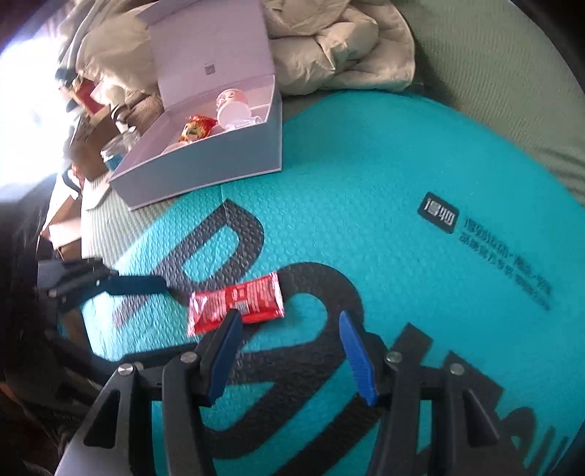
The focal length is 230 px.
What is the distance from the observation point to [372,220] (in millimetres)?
179

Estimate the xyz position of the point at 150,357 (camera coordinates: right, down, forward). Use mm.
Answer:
(-77, 57, 95)

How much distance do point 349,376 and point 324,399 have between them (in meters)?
0.02

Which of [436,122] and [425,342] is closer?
[425,342]

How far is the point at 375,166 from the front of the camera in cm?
21.2

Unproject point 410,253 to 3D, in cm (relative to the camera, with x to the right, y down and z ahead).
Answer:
(9.4, 0.1, 15.8)

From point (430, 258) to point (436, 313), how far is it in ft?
0.15

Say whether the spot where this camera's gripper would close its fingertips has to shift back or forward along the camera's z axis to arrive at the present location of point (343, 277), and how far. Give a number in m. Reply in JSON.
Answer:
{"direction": "forward", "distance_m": 0.029}

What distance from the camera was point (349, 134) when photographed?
24.9cm

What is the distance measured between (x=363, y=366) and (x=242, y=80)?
16.65 inches

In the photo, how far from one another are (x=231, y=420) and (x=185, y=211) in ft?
0.67

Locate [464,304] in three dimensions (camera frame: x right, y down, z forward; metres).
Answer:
(0.131, 0.039, 0.128)

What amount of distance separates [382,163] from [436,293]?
14.6 centimetres

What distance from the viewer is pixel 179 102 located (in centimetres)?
31.5

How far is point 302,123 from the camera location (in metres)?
0.28

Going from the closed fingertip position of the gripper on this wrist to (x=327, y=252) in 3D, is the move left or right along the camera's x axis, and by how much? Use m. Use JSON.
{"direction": "right", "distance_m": 0.027}

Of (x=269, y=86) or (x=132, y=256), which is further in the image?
(x=269, y=86)

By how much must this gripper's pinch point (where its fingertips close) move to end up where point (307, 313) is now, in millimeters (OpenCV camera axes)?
(11, 5, 20)

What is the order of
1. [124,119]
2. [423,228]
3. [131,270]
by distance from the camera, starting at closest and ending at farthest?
[423,228] → [131,270] → [124,119]

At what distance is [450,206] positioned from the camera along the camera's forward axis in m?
0.17

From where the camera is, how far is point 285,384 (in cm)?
12.7

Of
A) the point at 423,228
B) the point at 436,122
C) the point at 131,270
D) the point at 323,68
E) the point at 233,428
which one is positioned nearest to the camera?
the point at 233,428

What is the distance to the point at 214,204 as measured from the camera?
0.723 ft

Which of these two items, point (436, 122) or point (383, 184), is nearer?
point (383, 184)

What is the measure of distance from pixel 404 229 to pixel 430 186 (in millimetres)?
69

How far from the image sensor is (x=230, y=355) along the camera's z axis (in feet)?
0.30

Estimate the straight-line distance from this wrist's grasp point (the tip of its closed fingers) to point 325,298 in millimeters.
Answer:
33
